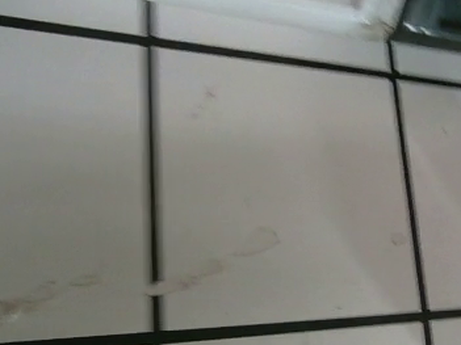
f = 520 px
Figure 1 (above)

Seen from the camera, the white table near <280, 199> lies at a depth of 0.184m.
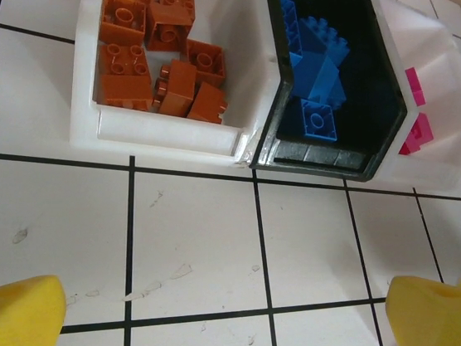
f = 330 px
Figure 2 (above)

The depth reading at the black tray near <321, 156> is 0.261m.
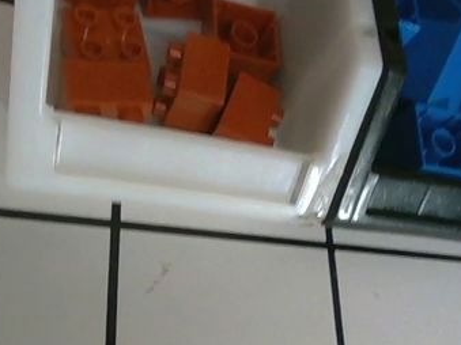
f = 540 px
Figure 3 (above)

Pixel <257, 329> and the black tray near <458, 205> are 0.105m apart.
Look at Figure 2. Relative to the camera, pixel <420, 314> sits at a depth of 0.082m.
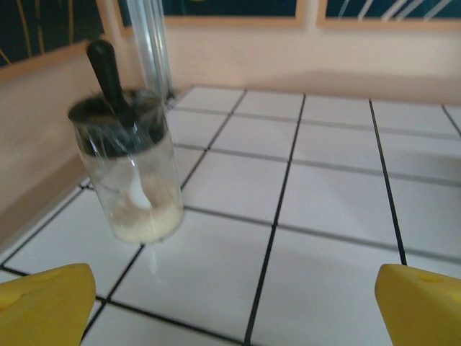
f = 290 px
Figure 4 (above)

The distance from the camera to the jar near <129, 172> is 0.194m.
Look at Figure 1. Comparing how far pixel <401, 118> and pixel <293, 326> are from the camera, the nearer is pixel <293, 326>.
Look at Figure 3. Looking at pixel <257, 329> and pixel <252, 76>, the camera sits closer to pixel <257, 329>.
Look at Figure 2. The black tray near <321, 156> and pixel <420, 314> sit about 0.187m from each other.
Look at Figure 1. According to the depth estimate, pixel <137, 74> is 0.184m from the camera.
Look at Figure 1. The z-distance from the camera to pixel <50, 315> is 0.152m.
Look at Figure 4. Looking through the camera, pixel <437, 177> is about 0.289m away.
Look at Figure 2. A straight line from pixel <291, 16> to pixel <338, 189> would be 0.162m long.
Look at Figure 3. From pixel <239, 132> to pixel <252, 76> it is 0.045m.
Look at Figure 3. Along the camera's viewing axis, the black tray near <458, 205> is 0.237m out.
